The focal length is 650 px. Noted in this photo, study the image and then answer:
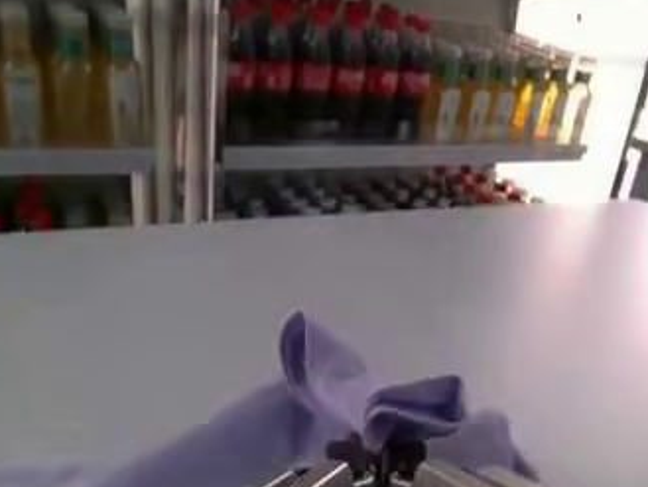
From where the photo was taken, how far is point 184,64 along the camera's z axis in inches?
37.45

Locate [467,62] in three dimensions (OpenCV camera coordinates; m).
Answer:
(0.283, -0.354, 1.304)

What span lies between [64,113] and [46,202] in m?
0.198

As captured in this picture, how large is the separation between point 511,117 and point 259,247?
0.968m

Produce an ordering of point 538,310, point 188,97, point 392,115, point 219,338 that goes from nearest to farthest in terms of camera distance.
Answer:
1. point 219,338
2. point 538,310
3. point 188,97
4. point 392,115

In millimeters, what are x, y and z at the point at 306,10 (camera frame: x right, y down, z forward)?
(-31, -406, 1175)

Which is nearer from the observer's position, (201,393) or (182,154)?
(201,393)

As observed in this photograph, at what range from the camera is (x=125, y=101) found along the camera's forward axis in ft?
3.373

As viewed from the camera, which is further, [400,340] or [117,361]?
[400,340]

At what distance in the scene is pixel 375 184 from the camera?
152.5 centimetres

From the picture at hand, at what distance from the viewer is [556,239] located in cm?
67.7

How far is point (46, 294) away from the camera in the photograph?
444 millimetres

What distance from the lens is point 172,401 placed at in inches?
13.90

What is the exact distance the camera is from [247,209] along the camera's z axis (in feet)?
4.271

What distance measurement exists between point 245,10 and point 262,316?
2.513ft

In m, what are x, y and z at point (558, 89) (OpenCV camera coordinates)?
(0.501, -0.326, 1.404)

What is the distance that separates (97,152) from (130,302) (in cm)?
62.8

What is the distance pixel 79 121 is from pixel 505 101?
0.824 meters

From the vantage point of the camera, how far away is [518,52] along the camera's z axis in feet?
4.507

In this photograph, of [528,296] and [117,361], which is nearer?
[117,361]

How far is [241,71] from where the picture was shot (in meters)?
1.092

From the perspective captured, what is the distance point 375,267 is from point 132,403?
0.862 feet

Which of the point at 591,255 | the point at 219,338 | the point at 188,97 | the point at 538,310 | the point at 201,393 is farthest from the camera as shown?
the point at 188,97
